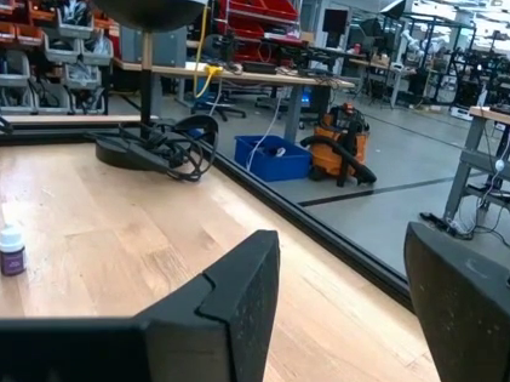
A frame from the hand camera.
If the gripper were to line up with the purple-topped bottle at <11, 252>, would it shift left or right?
left
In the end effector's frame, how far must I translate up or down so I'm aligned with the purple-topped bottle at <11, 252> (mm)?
down 124 millimeters
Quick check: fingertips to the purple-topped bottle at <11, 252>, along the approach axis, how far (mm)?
189 millimeters
